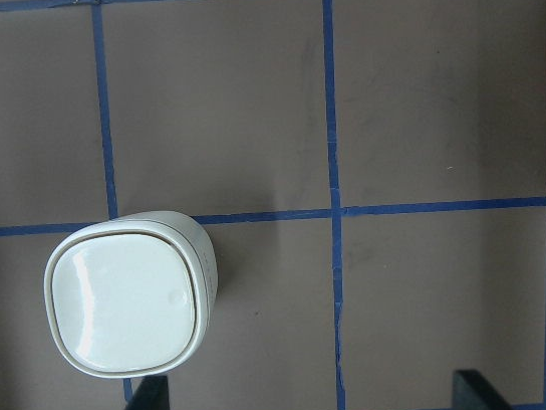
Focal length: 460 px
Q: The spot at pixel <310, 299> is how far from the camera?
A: about 515mm
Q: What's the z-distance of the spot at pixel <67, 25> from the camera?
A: about 485mm
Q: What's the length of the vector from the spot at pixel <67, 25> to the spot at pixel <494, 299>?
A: about 545mm
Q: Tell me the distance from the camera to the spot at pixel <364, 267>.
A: about 510mm
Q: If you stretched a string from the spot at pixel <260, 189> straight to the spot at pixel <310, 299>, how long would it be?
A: about 135mm
